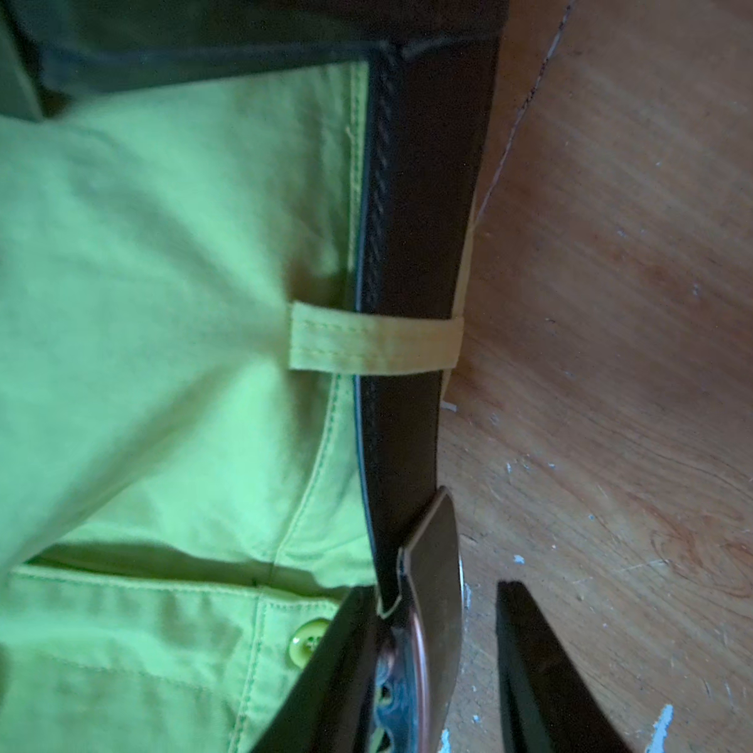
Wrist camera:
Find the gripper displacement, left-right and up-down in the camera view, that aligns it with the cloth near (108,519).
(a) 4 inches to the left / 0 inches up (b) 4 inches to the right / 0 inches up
a

